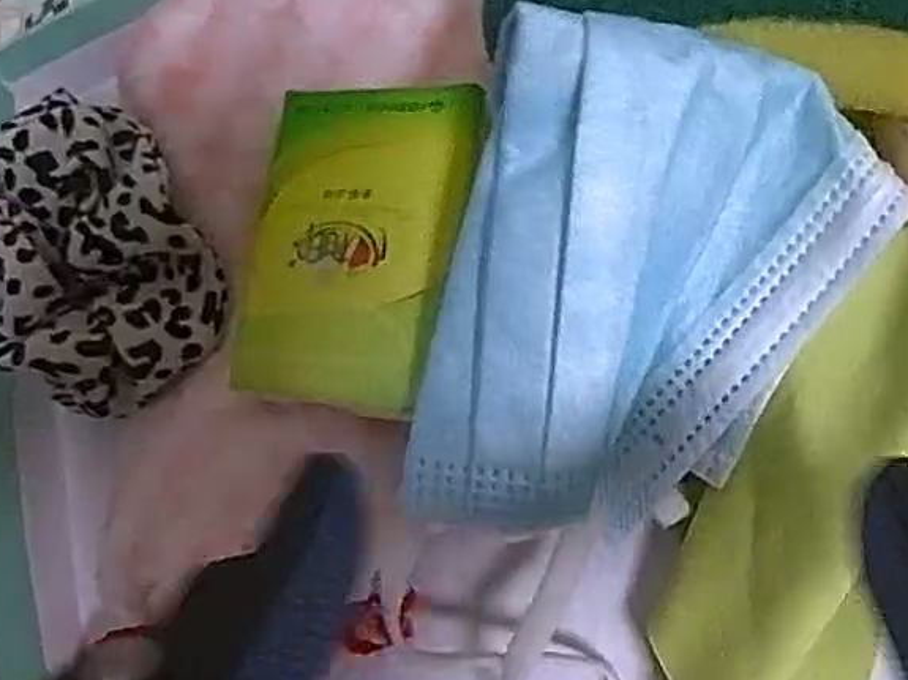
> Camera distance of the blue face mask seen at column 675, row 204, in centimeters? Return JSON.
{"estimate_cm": 15.9}
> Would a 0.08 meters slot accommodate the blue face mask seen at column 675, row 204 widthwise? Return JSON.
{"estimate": true}
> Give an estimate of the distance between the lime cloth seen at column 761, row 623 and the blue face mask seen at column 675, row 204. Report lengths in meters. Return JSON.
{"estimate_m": 0.074}
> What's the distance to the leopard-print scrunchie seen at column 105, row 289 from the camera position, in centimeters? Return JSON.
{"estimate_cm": 19.1}
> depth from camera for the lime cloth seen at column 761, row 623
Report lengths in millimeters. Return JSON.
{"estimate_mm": 156}
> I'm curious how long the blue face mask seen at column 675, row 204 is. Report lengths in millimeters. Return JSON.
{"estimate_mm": 90}
